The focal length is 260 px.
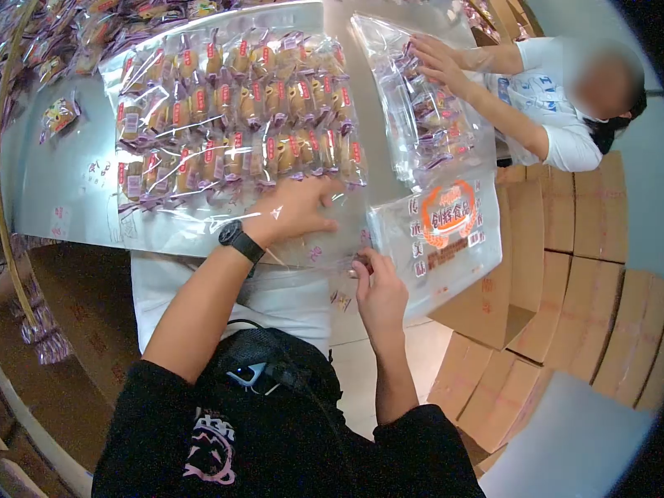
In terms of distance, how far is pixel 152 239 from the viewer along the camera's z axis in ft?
0.984

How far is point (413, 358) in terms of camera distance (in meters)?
1.580

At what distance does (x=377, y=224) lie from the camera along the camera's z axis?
0.412 meters

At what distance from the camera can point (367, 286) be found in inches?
15.57

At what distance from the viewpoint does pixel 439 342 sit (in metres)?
1.498

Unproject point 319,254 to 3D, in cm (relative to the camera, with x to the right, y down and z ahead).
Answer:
(-1.9, 0.9, 39.2)

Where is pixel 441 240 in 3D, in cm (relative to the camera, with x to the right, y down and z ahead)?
(22.5, -1.6, 49.0)

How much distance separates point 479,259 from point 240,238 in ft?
1.777

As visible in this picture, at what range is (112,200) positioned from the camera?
0.260 meters

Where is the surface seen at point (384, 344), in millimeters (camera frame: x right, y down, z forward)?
(81, 141, 358)

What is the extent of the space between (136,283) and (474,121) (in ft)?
2.836

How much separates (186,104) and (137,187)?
0.398 ft

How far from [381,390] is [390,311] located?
5.94 inches

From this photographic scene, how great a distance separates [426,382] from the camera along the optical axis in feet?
5.125

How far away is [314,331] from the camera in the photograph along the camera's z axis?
1.517 feet

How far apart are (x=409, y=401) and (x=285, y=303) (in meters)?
0.294

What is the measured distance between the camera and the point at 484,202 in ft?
1.763
